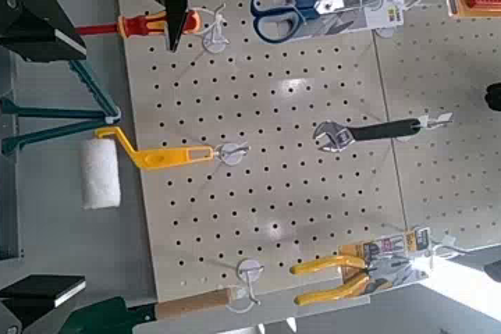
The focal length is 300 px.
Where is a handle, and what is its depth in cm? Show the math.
Position in the image: (173, 309)
Opposite edges: (156, 313), (230, 296)
Apparent size = sqrt((230 - 156)^2 + (313 - 296)^2) = 76 px
Physical size ≈ 8.5 cm
Distance from the camera = focal length * physical size / apparent size = 300 * 8.5 / 76 = 33.6 cm
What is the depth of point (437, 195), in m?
0.49
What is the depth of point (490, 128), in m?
0.51
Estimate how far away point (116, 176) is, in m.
0.36
